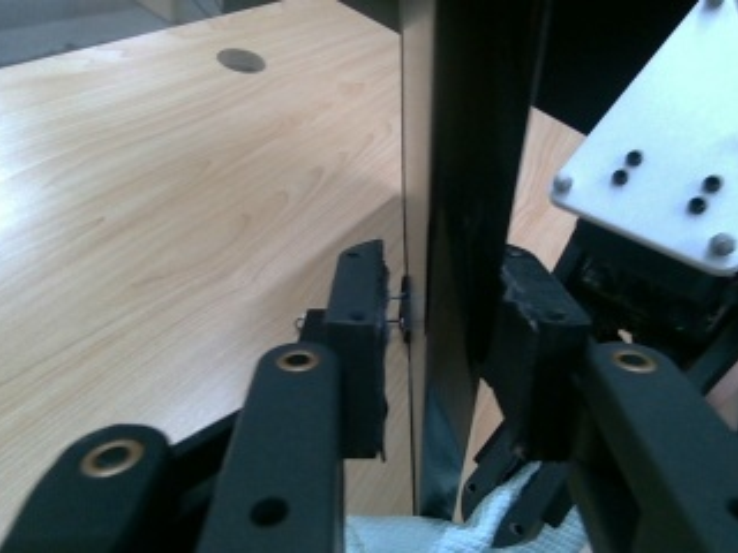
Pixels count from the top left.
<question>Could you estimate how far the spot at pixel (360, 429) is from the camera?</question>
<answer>About 8.1 cm</answer>
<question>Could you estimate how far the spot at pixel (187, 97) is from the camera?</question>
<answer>About 45.3 cm</answer>
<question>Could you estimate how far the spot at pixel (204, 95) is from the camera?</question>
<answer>About 46.1 cm</answer>
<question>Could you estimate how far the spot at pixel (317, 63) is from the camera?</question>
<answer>About 56.1 cm</answer>
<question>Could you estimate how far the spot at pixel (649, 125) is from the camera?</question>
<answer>About 15.0 cm</answer>
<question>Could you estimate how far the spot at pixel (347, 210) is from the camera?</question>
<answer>About 40.5 cm</answer>
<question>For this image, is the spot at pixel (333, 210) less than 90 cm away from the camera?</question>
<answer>Yes</answer>
